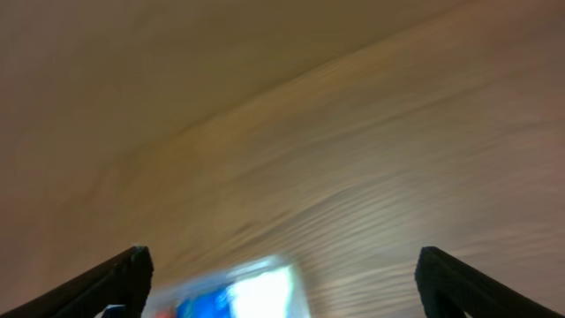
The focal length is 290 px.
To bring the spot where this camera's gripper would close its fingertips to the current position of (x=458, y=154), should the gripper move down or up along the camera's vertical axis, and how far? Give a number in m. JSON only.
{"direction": "up", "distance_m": 0.040}

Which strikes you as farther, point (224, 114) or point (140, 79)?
point (224, 114)

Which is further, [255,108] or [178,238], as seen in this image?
[255,108]

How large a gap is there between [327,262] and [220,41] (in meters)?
0.376

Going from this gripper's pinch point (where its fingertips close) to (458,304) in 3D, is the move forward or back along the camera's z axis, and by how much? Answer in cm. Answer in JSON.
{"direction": "back", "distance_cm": 2.2}

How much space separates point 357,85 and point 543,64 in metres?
0.264

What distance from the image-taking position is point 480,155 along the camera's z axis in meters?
0.394

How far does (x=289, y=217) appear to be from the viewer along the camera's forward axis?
45.5 cm

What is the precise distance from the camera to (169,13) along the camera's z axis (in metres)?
0.398

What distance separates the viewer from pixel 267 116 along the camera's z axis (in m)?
0.554

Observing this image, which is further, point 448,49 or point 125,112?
point 125,112

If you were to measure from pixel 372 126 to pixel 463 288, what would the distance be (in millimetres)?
421

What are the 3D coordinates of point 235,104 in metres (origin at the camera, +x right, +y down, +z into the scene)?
(-0.092, -0.109, 0.590)

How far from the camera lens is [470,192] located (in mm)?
380

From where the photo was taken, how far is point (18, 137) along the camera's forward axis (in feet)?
1.688

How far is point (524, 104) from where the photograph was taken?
0.400 metres

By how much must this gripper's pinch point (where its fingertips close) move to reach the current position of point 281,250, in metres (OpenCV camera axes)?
(0.002, 0.106, 0.343)

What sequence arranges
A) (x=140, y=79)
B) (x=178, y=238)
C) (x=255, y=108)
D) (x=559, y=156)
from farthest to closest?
(x=255, y=108) → (x=178, y=238) → (x=140, y=79) → (x=559, y=156)

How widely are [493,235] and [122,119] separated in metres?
0.622

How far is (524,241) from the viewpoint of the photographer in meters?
0.338

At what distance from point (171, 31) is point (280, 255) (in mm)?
372

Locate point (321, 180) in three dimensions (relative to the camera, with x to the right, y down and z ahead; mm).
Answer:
(67, 37, 461)

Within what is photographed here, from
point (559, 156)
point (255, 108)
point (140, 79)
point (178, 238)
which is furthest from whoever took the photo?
point (255, 108)

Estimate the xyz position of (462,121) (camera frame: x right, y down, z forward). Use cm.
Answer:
(27.0, -5.4, 42.1)

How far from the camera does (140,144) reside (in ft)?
2.034

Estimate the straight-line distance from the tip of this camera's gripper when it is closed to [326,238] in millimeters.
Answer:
344

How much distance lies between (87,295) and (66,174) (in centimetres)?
72.1
